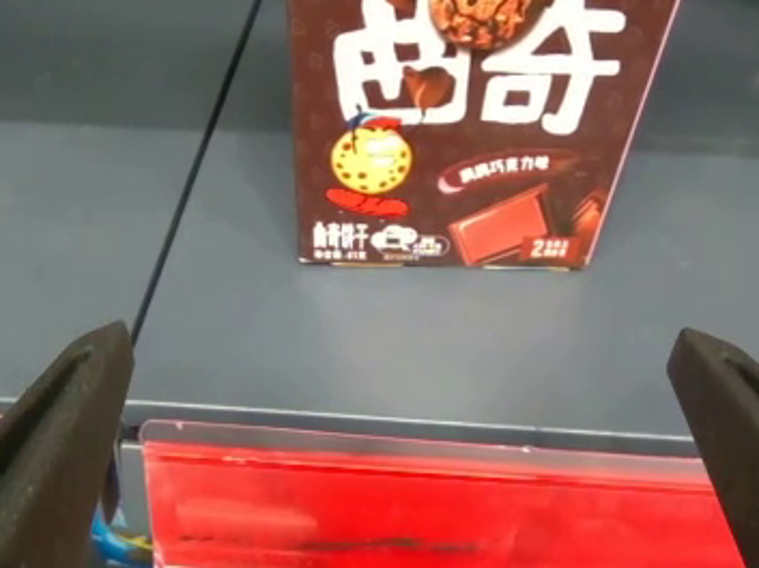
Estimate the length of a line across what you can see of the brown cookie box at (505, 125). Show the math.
True size ≈ 8.7 cm
Opposite edges: (295, 125), (633, 125)
Size in the image = 633 − 295 = 338 px
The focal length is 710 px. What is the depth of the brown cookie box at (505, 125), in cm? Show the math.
Depth = focal length × true size ÷ size in the image = 710 × 8.7 ÷ 338 = 18.3 cm
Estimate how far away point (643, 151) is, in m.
0.257
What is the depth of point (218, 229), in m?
0.231
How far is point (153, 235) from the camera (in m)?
0.230
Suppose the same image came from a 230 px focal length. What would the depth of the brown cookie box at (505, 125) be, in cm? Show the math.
Depth = focal length × true size ÷ size in the image = 230 × 8.7 ÷ 338 = 5.9 cm
